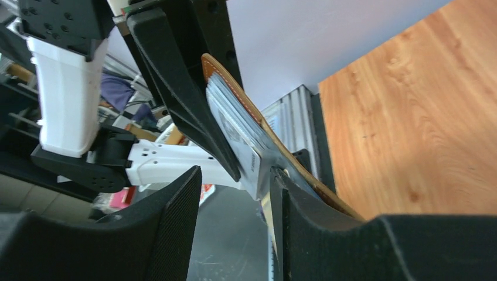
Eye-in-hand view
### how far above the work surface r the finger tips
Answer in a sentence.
I'd estimate 31.1 cm.

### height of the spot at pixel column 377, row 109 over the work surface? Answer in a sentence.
Its height is 0.0 cm.

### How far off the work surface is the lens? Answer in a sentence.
The camera is at 39.4 cm.

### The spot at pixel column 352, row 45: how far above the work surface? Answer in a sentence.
It's 2.0 cm up.

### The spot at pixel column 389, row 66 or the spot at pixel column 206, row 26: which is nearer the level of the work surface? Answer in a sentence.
It's the spot at pixel column 389, row 66.

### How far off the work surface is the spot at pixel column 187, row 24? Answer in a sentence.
Its height is 37.2 cm.

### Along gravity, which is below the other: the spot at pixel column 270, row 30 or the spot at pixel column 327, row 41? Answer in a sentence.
It's the spot at pixel column 327, row 41.

